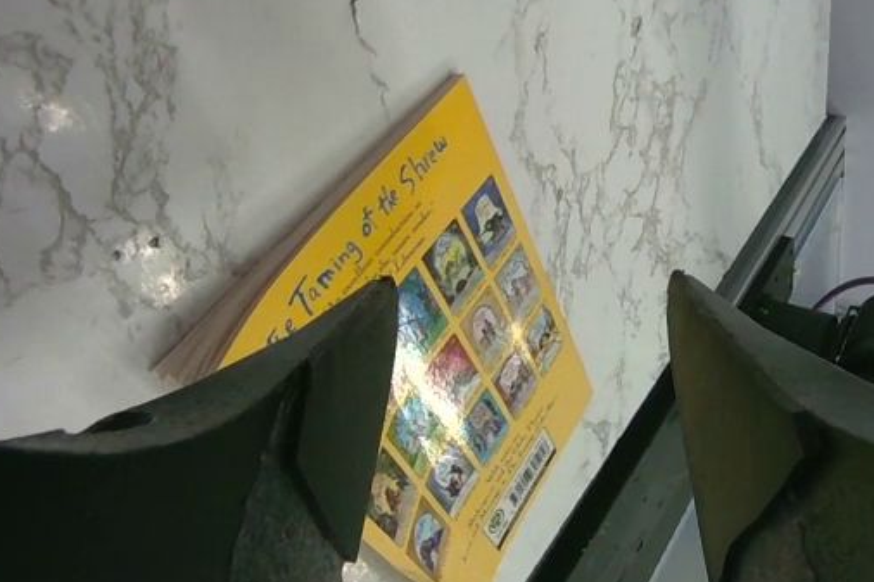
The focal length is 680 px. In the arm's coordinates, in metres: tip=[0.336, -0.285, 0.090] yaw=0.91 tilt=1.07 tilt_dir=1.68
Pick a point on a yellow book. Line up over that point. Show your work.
Yellow book: pixel (491, 387)
Spot straight below the gripper: (328, 239)
Gap right in the picture ≈ 0.076 m
Gap up in the picture ≈ -0.080 m
Picture right, in the arm's axes = (cos(yaw), sin(yaw)) = (cos(0.91), sin(0.91)) = (0.614, 0.790)
Picture up, in the arm's axes = (-sin(yaw), cos(yaw)) = (-0.790, 0.614)
Move = gap right × picture right + gap up × picture up = 0.076 × (0.614, 0.790) + (-0.080) × (-0.790, 0.614) = (0.110, 0.011) m
Goal = tip + move = (0.336, -0.285) + (0.110, 0.011) = (0.446, -0.274) m
Distance to move = √(0.110² + 0.011²) = 0.111 m
Lined up already (within 0.02 m)? 0.111 ≥ 0.02, so no
